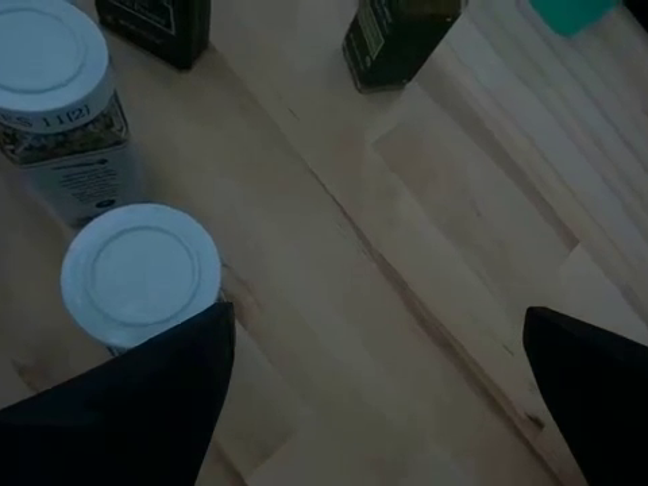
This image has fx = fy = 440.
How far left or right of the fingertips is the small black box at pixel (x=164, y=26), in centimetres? Left by 11.0 cm.
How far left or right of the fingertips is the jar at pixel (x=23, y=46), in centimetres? Left by 11.2 cm.
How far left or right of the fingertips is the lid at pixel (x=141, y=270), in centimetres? Left by 7.2 cm.
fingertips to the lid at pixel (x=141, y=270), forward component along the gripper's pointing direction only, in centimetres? Approximately 2.4 cm.
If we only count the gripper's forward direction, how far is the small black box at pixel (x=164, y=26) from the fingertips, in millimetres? Approximately 167 mm.
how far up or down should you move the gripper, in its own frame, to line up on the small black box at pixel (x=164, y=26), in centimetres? Up by 8.4 cm.
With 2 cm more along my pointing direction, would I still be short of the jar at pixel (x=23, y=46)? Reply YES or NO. YES.
